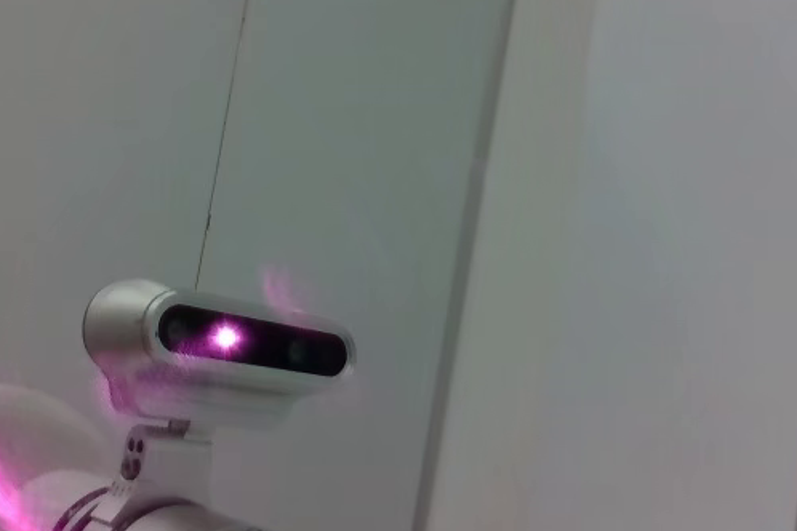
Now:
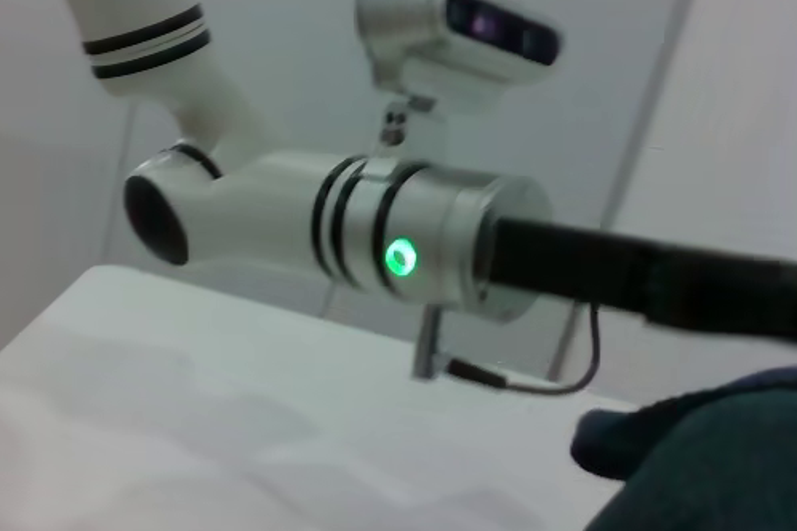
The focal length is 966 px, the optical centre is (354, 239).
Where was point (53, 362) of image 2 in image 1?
out of view
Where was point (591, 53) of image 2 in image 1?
[377, 357]
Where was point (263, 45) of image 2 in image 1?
[33, 385]
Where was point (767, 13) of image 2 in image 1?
[527, 317]
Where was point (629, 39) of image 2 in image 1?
[412, 340]
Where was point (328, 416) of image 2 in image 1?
out of view
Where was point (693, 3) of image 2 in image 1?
[464, 303]
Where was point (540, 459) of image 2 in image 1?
out of view
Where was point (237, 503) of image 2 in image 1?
out of view
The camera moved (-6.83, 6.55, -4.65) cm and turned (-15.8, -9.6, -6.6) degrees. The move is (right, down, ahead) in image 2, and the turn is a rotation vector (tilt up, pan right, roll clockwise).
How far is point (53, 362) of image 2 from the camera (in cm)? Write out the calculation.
Same point in image 1: out of view, so can't triangulate
Depth ≈ 56.2 cm
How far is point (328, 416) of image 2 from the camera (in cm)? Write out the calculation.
Same point in image 1: out of view, so can't triangulate
Depth ≈ 59.5 cm
